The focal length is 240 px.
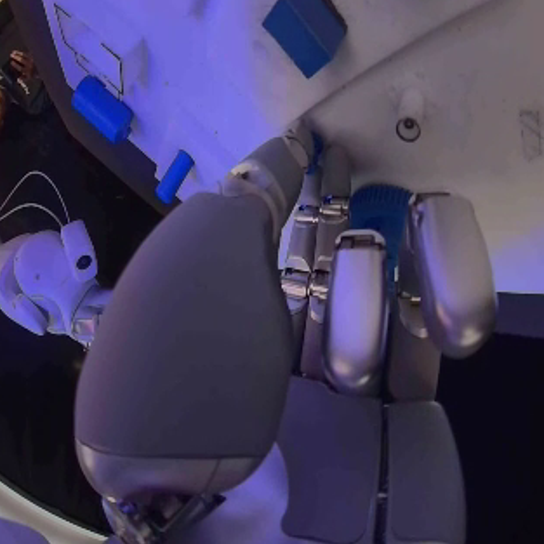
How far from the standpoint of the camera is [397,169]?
0.103m

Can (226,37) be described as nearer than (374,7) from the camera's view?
No

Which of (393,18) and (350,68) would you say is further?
(350,68)

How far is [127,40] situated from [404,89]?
152 mm

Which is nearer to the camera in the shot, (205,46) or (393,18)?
(393,18)

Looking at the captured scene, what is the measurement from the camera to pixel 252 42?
0.261 ft

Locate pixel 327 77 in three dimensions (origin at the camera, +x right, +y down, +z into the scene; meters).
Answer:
(0.022, -0.059, 0.077)

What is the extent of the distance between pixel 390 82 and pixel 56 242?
13.27 inches

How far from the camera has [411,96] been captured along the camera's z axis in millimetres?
70

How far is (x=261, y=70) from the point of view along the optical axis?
0.089 m

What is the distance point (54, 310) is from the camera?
0.703ft

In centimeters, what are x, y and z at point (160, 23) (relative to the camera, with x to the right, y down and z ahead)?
(-5.9, -10.6, 8.9)

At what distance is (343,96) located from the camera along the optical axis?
0.285 feet

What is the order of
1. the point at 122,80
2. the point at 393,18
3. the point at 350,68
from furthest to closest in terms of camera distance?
1. the point at 122,80
2. the point at 350,68
3. the point at 393,18

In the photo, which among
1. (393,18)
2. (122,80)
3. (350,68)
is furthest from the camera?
(122,80)

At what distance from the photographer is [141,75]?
13.1 cm

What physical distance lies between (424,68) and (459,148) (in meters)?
0.033

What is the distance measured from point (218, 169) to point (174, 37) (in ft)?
0.313

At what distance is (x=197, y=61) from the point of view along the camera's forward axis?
10.5 centimetres

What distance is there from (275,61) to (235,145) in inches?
2.88

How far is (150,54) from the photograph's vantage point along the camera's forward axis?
0.364ft

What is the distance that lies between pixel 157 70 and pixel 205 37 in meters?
0.055

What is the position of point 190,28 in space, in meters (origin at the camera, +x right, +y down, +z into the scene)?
(-0.040, -0.097, 0.088)
